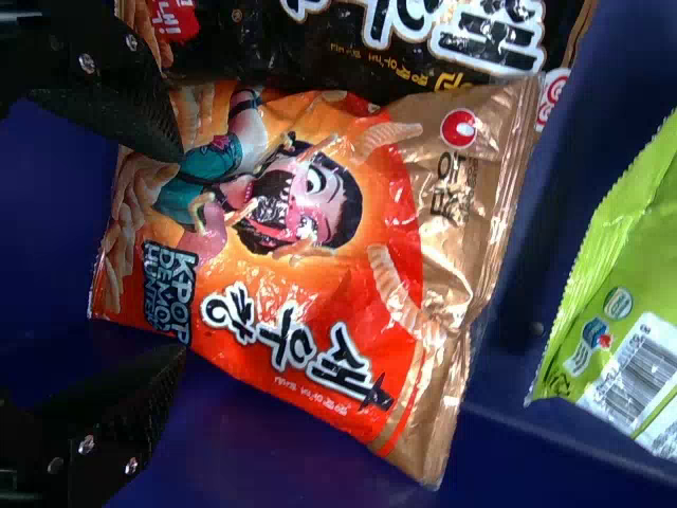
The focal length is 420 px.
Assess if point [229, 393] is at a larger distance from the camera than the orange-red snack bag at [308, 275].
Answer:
Yes
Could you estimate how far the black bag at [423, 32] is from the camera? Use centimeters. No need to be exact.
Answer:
16 cm
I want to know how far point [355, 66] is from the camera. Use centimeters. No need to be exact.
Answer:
18 cm
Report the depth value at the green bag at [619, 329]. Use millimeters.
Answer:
164 mm
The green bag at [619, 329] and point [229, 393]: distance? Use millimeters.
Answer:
180 mm
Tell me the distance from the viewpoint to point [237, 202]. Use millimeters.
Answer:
184 mm
